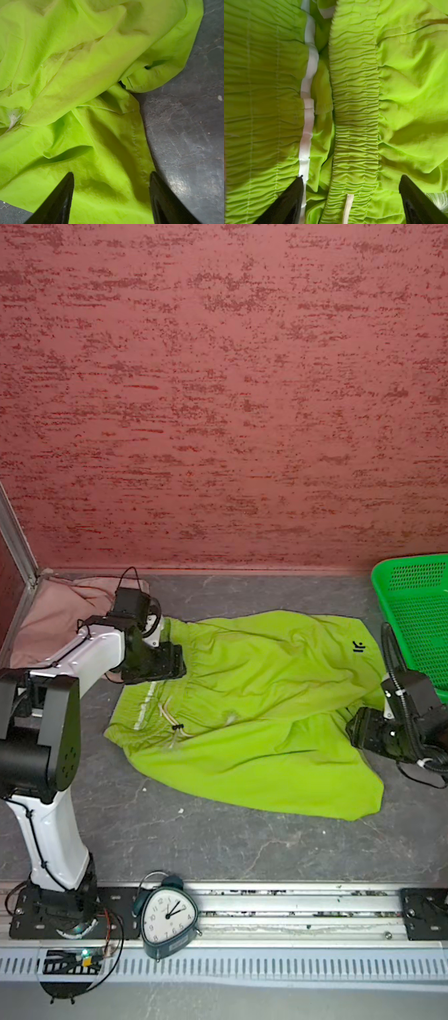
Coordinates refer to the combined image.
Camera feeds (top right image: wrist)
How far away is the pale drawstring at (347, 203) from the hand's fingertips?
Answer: 4.8 cm
